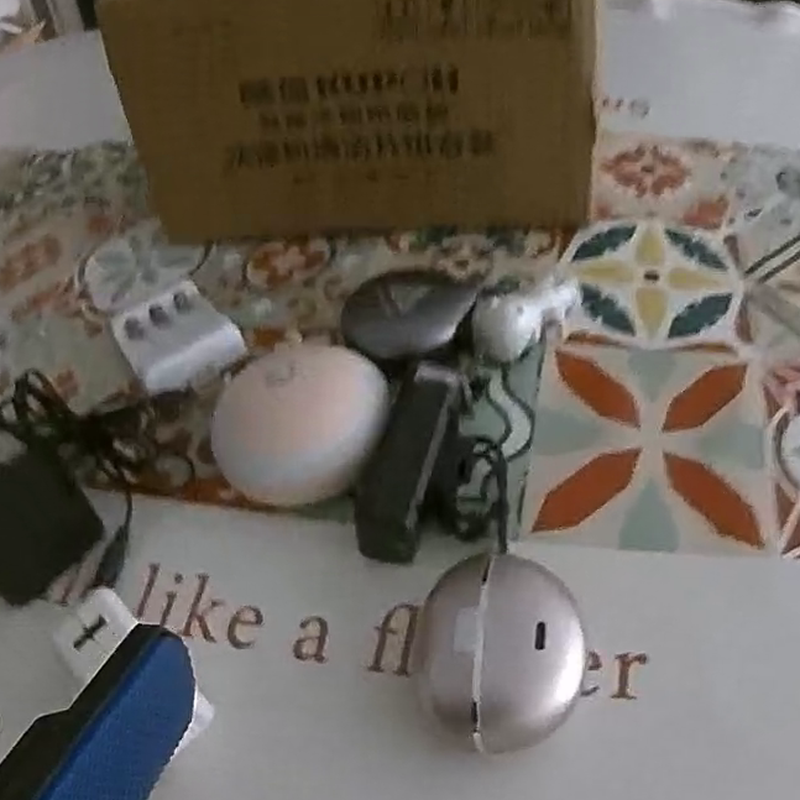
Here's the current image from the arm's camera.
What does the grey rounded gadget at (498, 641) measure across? 5.3 centimeters
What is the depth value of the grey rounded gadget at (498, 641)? 21.0 centimeters
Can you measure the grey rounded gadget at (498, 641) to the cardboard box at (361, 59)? 24.1 centimeters
